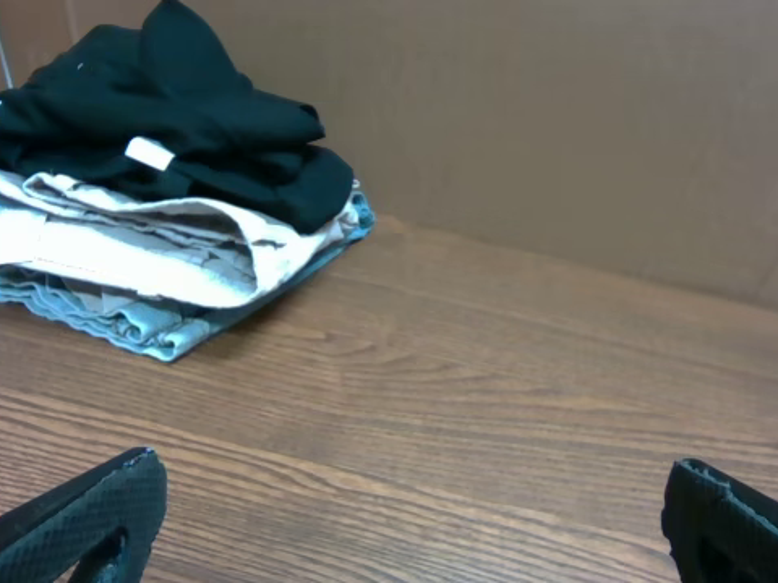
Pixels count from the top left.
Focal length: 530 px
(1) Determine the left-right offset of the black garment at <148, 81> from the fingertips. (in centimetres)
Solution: Looks like 19.3 centimeters to the left.
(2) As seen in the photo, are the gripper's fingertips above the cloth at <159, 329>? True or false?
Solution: False.
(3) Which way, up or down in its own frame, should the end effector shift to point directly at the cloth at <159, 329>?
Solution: Shift down.
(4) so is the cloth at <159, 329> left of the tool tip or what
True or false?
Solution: True
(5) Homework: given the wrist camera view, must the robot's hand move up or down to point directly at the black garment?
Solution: That's a move up.
